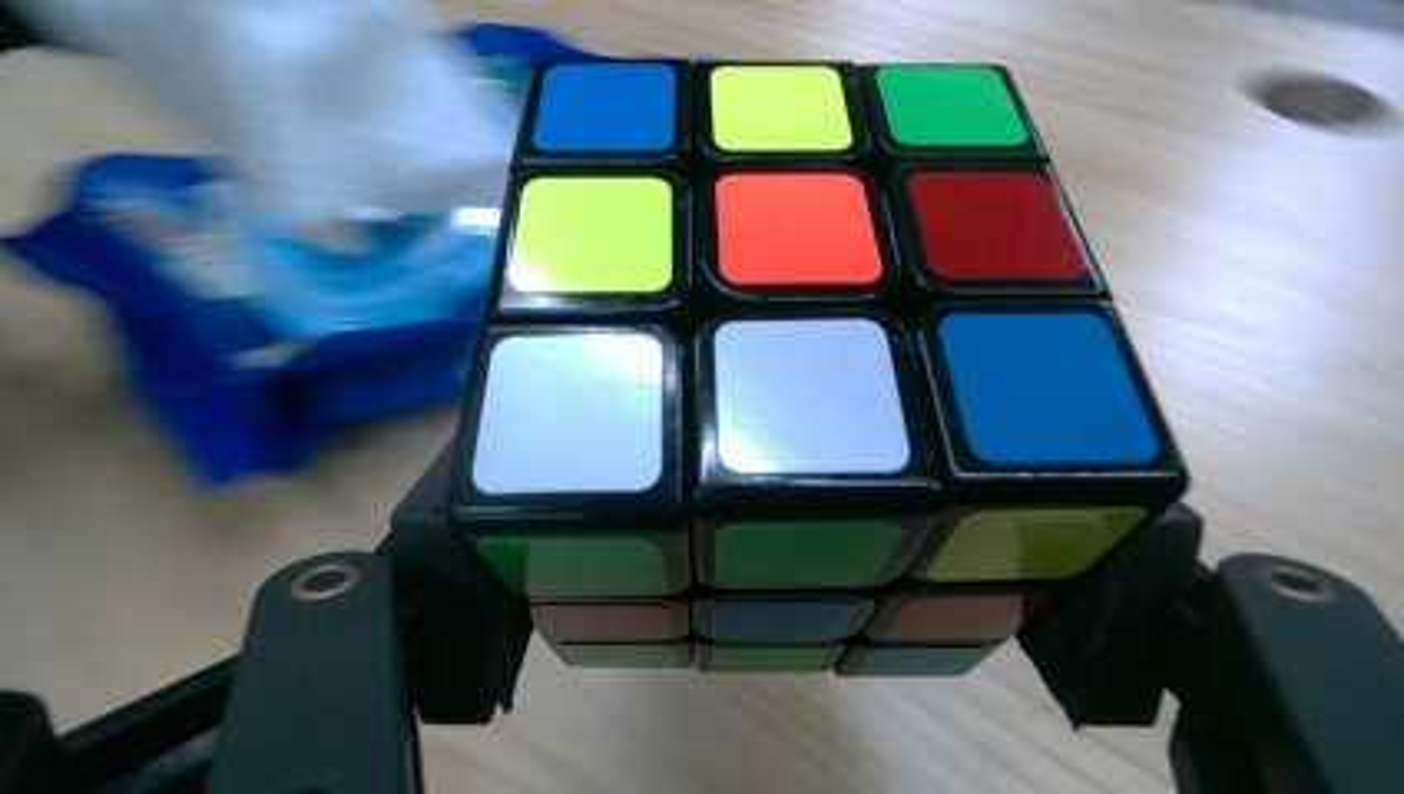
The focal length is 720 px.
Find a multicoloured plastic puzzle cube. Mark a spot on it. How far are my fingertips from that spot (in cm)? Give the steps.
Where the fingertips would meet: pixel (756, 439), depth ≈ 11.2 cm
Multicoloured plastic puzzle cube: pixel (816, 441), depth ≈ 6.0 cm
Forward = object depth − fingertip depth = 6.0 − 11.2 = -5.2 cm
Right of the fingertips ≈ 0.1 cm
Down from the fingertips ≈ -0.3 cm
Total distance = √(forward² + right² + down²) = √((-5.2)² + 0.1² + (-0.3)²) = 5.2 cm
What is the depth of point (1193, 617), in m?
0.07
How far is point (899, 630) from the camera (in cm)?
8.4
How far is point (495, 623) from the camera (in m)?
0.07
